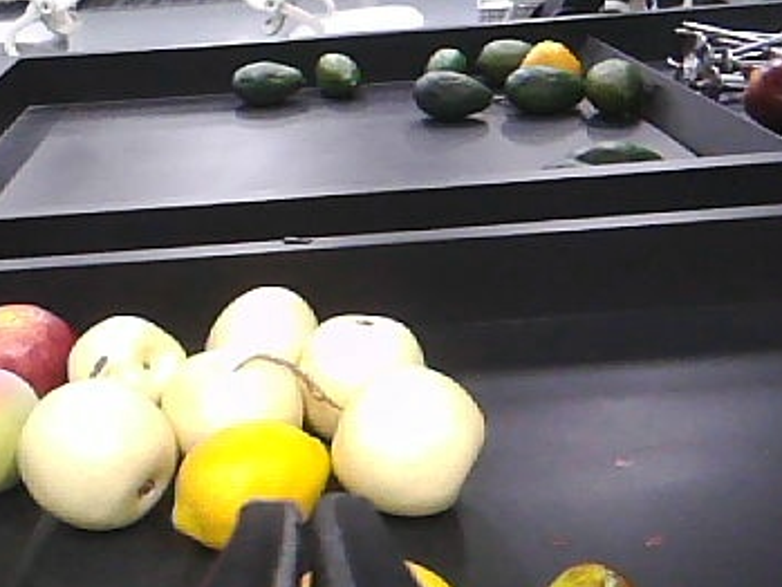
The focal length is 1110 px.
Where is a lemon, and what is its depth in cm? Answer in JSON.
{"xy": [254, 460], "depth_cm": 58.0}
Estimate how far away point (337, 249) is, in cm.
81.7
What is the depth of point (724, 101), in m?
1.313
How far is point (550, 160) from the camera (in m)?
1.193
